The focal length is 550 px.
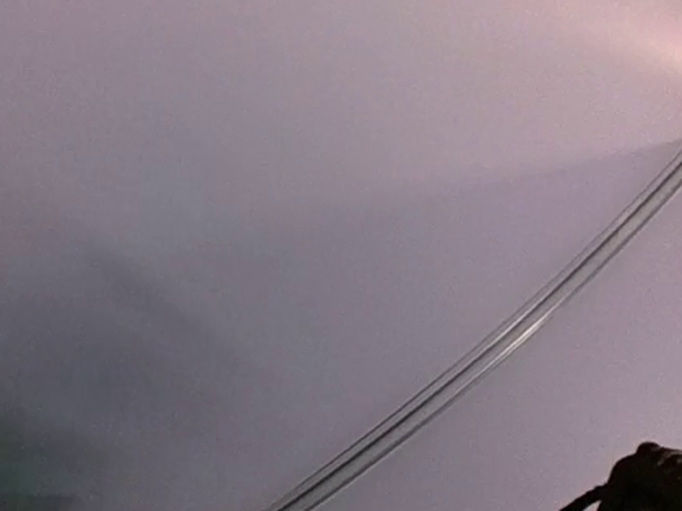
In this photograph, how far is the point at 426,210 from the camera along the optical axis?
1.193 feet

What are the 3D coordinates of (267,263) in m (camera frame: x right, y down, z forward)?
(-0.040, 0.004, 0.301)

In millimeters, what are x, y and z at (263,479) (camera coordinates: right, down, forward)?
(-79, 238, 551)

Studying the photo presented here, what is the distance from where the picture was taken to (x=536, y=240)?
1.785 feet

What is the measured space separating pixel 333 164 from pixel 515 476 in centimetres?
50.6

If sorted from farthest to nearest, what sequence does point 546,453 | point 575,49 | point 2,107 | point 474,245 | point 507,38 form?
1. point 546,453
2. point 474,245
3. point 575,49
4. point 507,38
5. point 2,107

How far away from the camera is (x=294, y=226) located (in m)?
0.294

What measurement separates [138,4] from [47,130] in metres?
0.055

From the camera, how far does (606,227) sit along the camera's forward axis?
699 millimetres

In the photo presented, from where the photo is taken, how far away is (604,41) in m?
0.360

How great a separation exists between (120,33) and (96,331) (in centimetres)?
15.1

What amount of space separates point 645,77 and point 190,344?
45.3cm

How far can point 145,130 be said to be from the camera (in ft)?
0.654

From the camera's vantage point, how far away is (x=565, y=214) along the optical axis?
550 mm

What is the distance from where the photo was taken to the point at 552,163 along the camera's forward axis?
440mm

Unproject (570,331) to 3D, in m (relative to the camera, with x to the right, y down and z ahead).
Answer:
(0.301, 0.097, 0.679)

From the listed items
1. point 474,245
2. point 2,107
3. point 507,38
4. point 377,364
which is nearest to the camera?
point 2,107

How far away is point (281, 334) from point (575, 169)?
31.5 cm

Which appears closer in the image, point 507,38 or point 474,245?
point 507,38

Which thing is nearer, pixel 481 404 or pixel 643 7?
pixel 643 7

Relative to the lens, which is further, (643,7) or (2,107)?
(643,7)

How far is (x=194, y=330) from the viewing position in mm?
302

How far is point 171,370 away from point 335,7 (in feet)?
0.729
